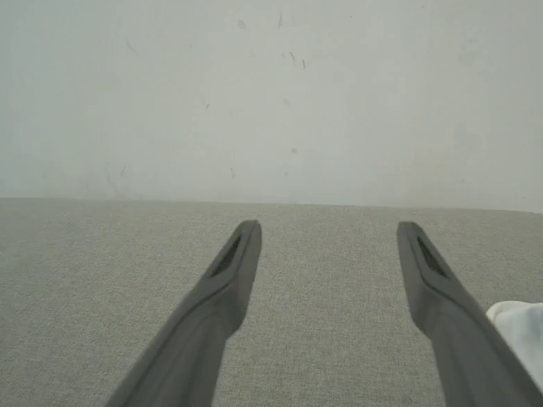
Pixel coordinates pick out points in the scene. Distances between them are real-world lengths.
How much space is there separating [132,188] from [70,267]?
40.1cm

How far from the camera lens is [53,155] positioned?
0.79 m

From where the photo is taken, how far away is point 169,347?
0.230 ft

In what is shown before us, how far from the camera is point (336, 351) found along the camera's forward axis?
0.820ft

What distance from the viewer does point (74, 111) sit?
73.3 centimetres

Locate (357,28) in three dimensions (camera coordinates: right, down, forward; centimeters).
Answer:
(13.8, -28.2, 54.2)

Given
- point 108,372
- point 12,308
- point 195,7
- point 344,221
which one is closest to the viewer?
point 108,372

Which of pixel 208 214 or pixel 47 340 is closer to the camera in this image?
pixel 47 340

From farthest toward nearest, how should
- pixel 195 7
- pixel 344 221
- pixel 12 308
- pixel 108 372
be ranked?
pixel 195 7, pixel 344 221, pixel 12 308, pixel 108 372

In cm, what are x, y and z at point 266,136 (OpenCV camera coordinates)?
(-0.7, -12.5, 65.4)

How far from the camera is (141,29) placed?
2.078 feet

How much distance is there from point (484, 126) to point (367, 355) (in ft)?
1.63

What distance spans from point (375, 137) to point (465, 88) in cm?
17.0

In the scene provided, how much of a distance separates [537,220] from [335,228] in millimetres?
293

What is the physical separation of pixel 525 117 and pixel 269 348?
0.57 metres

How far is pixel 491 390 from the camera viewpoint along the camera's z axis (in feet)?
0.17

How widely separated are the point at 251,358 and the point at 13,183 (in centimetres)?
82.1

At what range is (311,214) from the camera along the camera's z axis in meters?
0.47

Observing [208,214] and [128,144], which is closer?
[208,214]

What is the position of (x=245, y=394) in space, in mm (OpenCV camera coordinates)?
(-17, 127, 230)

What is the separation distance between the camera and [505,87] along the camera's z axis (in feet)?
1.69

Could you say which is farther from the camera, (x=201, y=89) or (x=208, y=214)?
(x=201, y=89)

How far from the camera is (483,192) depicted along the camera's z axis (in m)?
0.59
